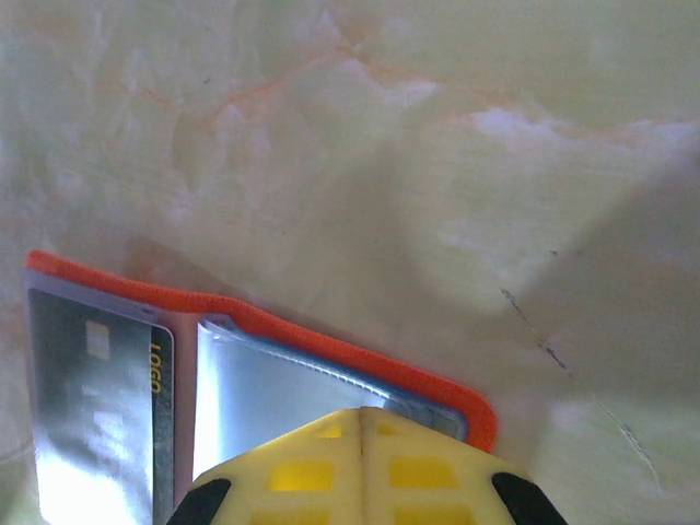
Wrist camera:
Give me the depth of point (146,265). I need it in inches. 5.3 inches
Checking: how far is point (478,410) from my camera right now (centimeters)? 8.7 centimeters
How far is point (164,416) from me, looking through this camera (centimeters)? 12.0 centimeters
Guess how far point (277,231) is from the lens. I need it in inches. 4.1 inches
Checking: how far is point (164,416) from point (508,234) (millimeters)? 104 millimeters
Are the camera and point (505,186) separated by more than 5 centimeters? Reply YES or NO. YES
